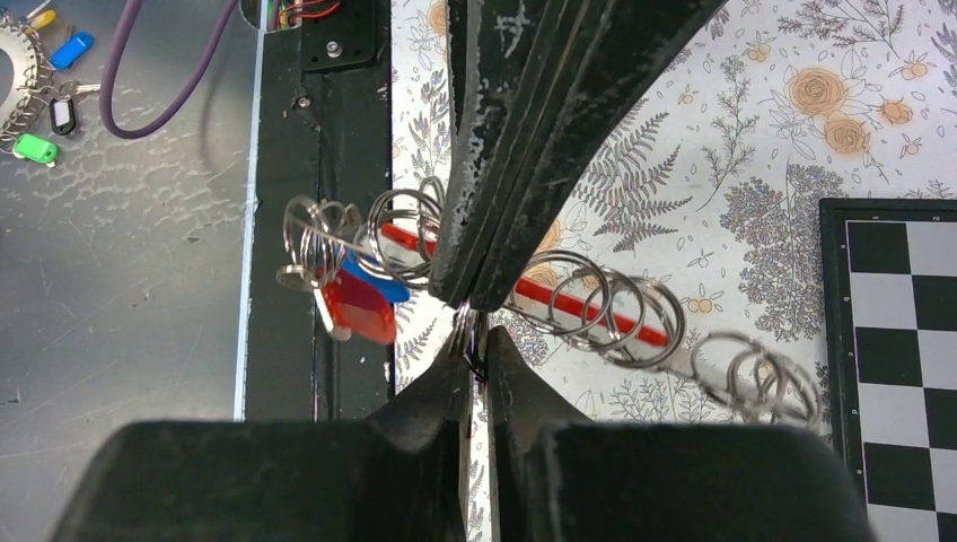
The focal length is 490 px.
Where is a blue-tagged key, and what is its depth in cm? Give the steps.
Position in the image: (78, 44)
Edge pixels: (54, 66), (90, 34)
Size in pixels = √((90 − 54)² + (66 − 34)²) = 48 px
Physical size ≈ 4.8 cm
Distance = focal length × physical size / size in pixels = 490 × 4.8 / 48 = 49.0 cm
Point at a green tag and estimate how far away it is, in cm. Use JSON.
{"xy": [34, 149], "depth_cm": 46.8}
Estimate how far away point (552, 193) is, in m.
0.079
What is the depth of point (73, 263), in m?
0.438
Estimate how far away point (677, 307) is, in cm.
34.8
